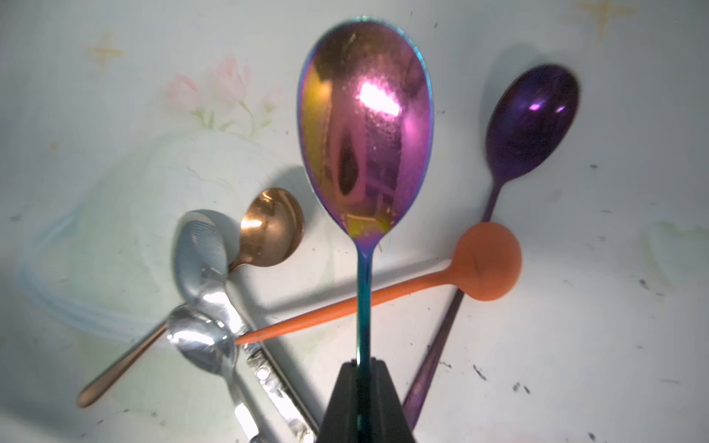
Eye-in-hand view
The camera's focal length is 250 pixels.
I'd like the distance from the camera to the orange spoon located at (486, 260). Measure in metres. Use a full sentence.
The orange spoon located at (486, 260) lies at roughly 0.14 metres from the camera.

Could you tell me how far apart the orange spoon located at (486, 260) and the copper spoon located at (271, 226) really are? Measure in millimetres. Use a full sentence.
As the crow flies, the orange spoon located at (486, 260) to the copper spoon located at (271, 226) is 123 millimetres.

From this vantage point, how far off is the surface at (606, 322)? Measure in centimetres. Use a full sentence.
From the lens, the surface at (606, 322) is about 14 centimetres away.

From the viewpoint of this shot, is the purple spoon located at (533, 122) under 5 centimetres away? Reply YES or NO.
NO

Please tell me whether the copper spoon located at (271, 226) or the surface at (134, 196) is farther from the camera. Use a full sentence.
Of the copper spoon located at (271, 226) and the surface at (134, 196), the more remote from the camera is the surface at (134, 196).

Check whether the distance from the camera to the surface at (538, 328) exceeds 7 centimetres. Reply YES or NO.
YES

